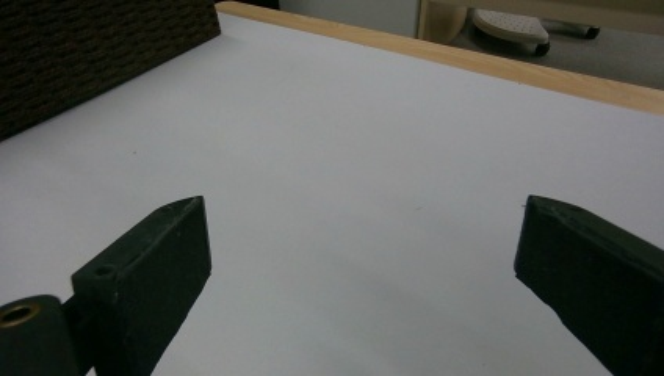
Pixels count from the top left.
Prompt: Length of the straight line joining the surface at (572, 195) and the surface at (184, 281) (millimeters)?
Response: 279

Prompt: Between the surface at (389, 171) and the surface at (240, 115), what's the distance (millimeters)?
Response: 176

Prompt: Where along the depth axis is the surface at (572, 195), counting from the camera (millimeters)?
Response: 255

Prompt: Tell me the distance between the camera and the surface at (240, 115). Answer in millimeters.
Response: 363

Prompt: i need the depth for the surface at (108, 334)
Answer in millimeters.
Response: 60

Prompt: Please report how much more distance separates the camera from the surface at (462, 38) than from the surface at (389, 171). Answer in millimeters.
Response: 1486

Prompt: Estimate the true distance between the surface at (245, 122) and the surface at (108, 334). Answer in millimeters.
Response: 311

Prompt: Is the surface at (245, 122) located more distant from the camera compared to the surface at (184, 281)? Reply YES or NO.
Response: YES

